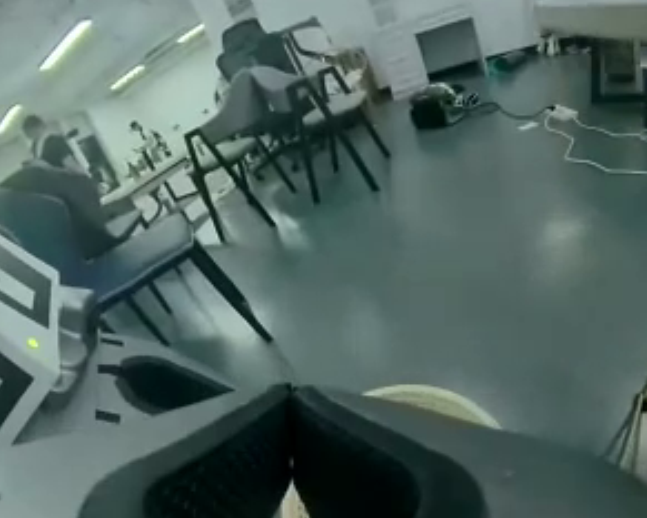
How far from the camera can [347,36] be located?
3576 millimetres

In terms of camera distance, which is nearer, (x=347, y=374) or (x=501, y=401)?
(x=501, y=401)

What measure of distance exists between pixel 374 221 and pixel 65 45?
446.5cm

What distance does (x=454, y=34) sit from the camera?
334.5 centimetres

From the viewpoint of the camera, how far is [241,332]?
1184 millimetres

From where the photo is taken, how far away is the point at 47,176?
35.68 inches

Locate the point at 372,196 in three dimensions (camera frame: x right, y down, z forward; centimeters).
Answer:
(25.6, -31.8, 171.1)

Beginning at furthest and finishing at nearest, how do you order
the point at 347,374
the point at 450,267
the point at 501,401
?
the point at 450,267 > the point at 347,374 > the point at 501,401

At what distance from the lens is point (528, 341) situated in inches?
29.96

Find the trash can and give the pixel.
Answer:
[427,399]

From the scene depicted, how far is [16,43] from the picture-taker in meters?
2.48

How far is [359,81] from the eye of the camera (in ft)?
8.32

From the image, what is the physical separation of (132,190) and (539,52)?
4.49 metres

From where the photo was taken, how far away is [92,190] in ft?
3.43

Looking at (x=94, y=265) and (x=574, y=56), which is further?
(x=574, y=56)

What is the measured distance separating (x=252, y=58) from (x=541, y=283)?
7.913 feet

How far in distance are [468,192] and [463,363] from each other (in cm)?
86.4

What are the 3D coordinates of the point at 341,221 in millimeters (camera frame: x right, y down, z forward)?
(87, -180, 1607)
